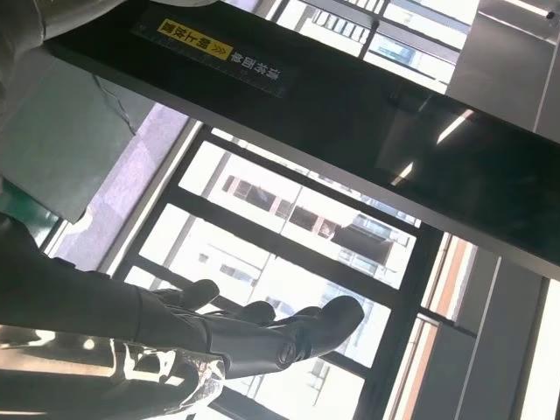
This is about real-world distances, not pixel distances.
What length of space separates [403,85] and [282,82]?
14.0 cm

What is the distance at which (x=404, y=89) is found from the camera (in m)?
0.439

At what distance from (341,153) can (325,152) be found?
0.056ft

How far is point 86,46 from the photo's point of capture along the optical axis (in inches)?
16.57

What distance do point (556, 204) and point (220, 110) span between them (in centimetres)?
37.5

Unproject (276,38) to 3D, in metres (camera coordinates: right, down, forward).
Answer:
(-0.005, -0.202, 0.447)

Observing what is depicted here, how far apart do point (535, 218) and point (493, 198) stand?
4.7cm

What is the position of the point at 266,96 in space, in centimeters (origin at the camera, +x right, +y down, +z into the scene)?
(-1.6, -12.6, 42.0)

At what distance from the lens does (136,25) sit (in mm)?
435

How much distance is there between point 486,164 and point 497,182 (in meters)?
0.022

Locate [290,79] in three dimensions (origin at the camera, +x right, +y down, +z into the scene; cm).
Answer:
(1.2, -14.8, 43.0)

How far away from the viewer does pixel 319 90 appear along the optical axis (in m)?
0.429

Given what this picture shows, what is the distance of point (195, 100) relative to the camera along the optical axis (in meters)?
0.415

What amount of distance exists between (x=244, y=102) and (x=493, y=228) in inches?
11.68

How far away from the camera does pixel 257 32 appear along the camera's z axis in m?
0.447

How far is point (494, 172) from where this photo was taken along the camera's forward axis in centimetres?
42.1

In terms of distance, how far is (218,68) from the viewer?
0.426m

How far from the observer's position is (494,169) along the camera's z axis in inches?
16.61
